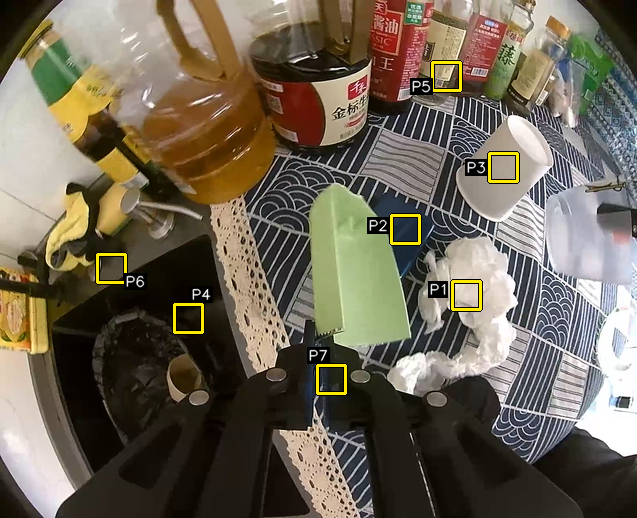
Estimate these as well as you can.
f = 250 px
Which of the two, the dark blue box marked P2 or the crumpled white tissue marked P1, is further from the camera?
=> The dark blue box is farther.
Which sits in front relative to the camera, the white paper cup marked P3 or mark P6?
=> Should be the white paper cup marked P3.
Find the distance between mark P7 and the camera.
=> Around 8.0 cm.
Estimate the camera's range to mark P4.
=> That's 28.6 cm.
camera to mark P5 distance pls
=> Estimated at 18.4 cm.
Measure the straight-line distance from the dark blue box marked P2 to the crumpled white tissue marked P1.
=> About 6.9 cm, straight-line.
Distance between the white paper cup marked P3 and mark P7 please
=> The distance is about 19.9 cm.
